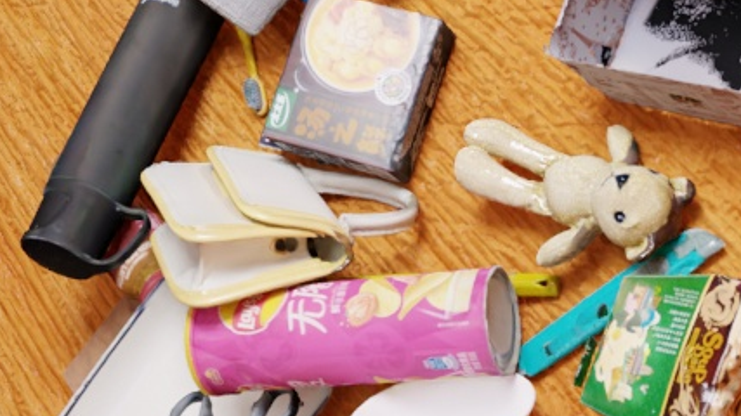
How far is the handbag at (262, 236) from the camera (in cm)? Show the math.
Edges: (157, 260), (412, 192)
True size parallel to the image plane ~ 18.1 cm
Apparent size = sqrt((412 - 157)**2 + (260 - 192)**2) = 264 px
Focal length ~ 1590 px
Depth = focal length * true size / apparent size = 1590 * 18.1 / 264 = 109.0 cm
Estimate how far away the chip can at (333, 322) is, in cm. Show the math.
Edges: (186, 344), (520, 318)
True size parallel to the image plane ~ 21.6 cm
Apparent size = sqrt((520 - 186)**2 + (344 - 318)**2) = 335 px
Depth = focal length * true size / apparent size = 1590 * 21.6 / 335 = 102.5 cm
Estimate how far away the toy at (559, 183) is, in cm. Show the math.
Edges: (457, 180), (695, 192)
True size parallel to the image plane ~ 14.8 cm
Apparent size = sqrt((695 - 457)**2 + (192 - 180)**2) = 238 px
Depth = focal length * true size / apparent size = 1590 * 14.8 / 238 = 98.9 cm
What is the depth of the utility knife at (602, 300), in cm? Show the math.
Edges: (518, 366), (715, 235)
True size parallel to the image plane ~ 14.5 cm
Apparent size = sqrt((715 - 518)**2 + (366 - 235)**2) = 237 px
Depth = focal length * true size / apparent size = 1590 * 14.5 / 237 = 97.3 cm
